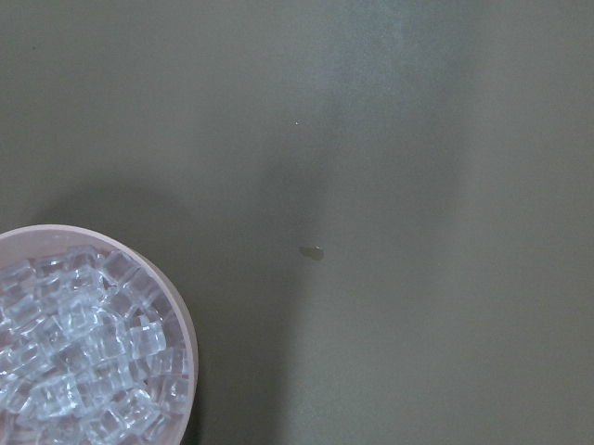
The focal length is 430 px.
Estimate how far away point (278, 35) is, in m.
0.395
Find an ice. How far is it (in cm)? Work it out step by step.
Pixel: (147, 337)
Opposite edges: (132, 343), (164, 335)
Apparent size = sqrt((164 - 132)^2 + (343 - 335)^2) = 33 px
True size: about 2.4 cm
Distance = focal length * true size / apparent size = 430 * 2.4 / 33 = 31.3 cm
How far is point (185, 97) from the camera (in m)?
0.394
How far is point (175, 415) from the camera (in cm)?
31.9
